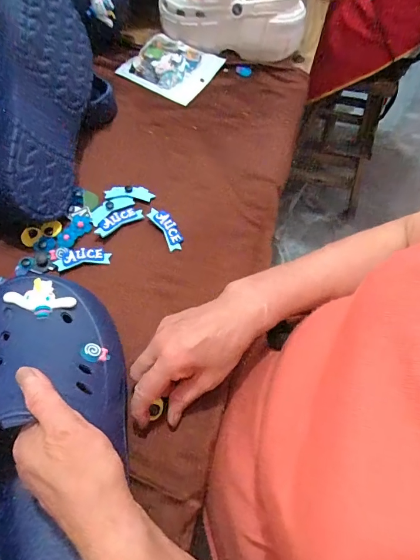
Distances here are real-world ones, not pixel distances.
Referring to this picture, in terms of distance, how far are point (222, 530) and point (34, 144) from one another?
0.430m

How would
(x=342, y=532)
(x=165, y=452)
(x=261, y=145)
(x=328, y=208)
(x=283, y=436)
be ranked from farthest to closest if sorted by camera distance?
(x=328, y=208), (x=261, y=145), (x=165, y=452), (x=283, y=436), (x=342, y=532)

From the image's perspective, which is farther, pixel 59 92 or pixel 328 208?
pixel 328 208

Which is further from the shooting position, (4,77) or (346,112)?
(346,112)

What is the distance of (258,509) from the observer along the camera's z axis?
0.322 meters

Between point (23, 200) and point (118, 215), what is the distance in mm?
108

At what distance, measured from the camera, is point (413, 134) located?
5.086ft

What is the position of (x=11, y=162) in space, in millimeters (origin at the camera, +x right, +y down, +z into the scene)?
(-211, -125, 382)

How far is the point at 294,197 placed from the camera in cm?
124.7

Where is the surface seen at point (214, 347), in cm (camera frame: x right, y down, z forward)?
(0.3, 5.6, 31.9)

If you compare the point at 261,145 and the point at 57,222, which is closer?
the point at 57,222

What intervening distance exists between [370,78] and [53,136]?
0.805 m

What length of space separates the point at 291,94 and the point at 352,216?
31.36 inches

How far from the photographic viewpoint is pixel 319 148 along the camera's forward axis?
142.6 centimetres

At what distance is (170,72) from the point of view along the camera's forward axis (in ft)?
1.897

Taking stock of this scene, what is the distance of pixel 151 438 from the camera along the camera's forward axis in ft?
1.123

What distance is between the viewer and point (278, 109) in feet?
1.783

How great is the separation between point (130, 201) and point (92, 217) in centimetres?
5.2

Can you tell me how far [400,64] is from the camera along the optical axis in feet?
2.898

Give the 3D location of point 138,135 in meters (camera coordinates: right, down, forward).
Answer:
(-0.104, -0.211, 0.532)

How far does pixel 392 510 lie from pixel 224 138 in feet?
1.543

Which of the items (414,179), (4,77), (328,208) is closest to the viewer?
(4,77)

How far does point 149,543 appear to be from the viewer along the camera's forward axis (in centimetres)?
24.8
